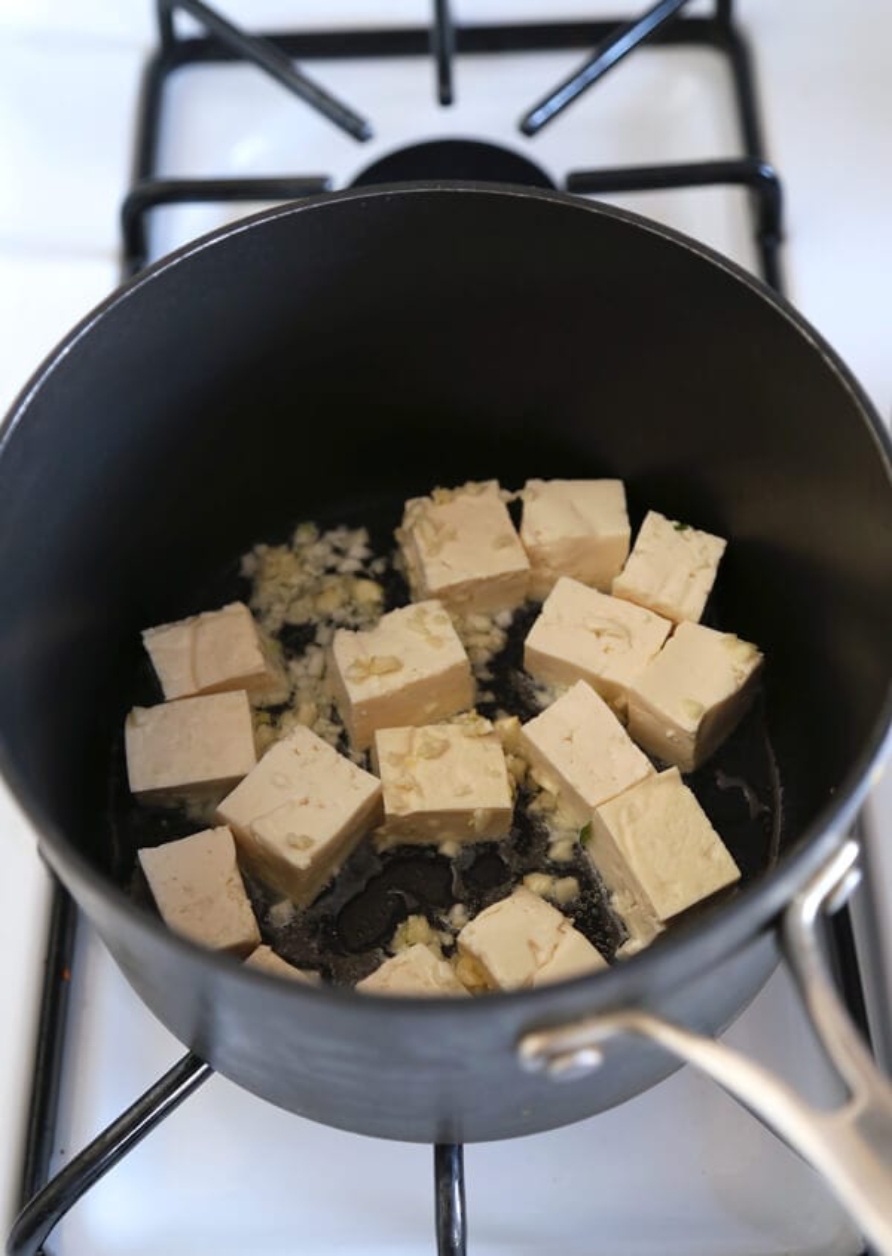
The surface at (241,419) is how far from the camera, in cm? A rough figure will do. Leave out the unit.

59

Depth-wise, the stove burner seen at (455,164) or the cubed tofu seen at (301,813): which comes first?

cubed tofu

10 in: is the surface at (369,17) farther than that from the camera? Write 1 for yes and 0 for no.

1

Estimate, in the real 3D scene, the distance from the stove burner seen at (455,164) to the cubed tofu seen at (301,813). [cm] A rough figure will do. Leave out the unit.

22

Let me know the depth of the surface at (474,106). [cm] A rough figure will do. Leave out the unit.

66

